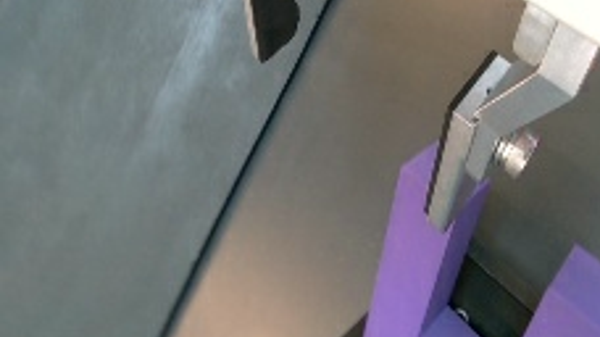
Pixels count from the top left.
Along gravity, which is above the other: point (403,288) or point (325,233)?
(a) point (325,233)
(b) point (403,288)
(b) point (403,288)
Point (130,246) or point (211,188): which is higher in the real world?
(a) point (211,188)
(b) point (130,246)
(b) point (130,246)
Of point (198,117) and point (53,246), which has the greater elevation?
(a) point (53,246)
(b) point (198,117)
(a) point (53,246)
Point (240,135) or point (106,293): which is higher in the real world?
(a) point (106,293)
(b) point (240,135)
(a) point (106,293)
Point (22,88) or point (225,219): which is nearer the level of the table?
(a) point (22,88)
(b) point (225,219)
(b) point (225,219)
